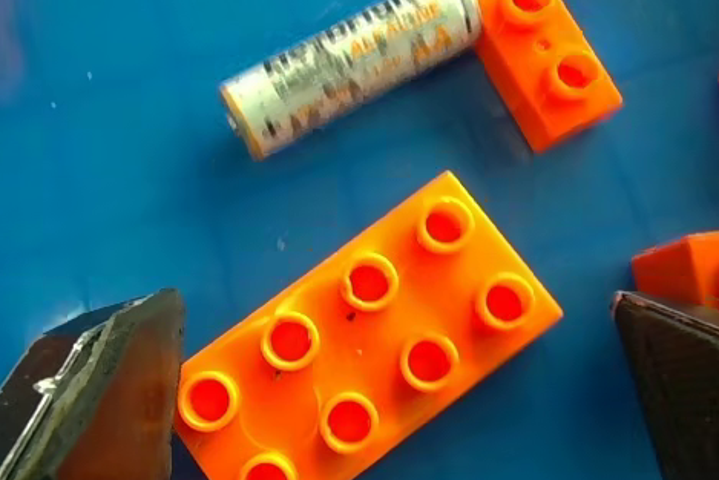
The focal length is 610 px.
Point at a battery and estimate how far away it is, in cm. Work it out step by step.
Pixel: (403, 36)
Edges: (334, 26), (372, 96)
Size in the image = sqrt((372 - 334)^2 + (96 - 26)^2) = 80 px
Real size: about 1.4 cm
Distance = focal length * real size / size in the image = 610 * 1.4 / 80 = 10.7 cm
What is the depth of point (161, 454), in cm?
8.0
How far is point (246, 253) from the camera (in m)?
0.11
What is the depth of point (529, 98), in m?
0.11
